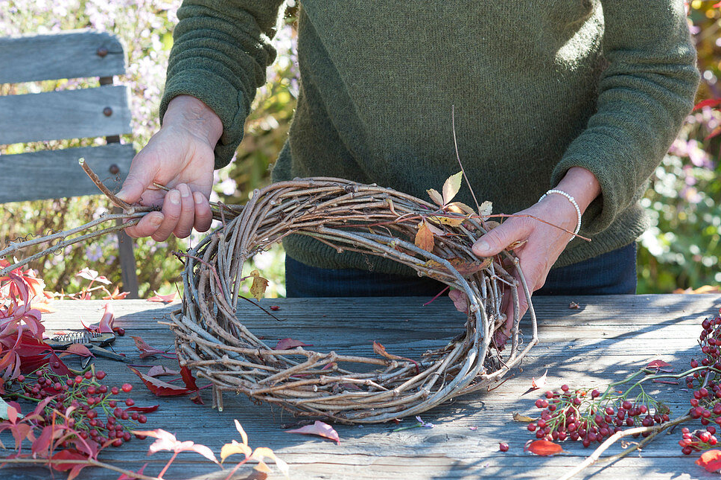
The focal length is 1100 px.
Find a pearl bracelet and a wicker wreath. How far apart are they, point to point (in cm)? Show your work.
Pearl bracelet: pixel (573, 204), depth: about 121.0 cm
Wicker wreath: pixel (334, 369), depth: about 101.5 cm
Difference in the image plane: about 30.5 cm
Depth difference = 121.0 - 101.5 = 19.5 cm
Straight-line distance = sqrt(difference in the image plane^2 + depth difference^2) = sqrt(30.5^2 + 19.5^2) = 36.2 cm
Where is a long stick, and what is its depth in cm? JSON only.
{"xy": [585, 465], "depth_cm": 98.5}
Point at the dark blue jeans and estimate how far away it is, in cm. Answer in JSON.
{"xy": [383, 284], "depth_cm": 150.3}
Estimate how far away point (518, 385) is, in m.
1.162
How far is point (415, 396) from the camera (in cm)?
102.8
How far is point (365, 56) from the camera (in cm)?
137.1
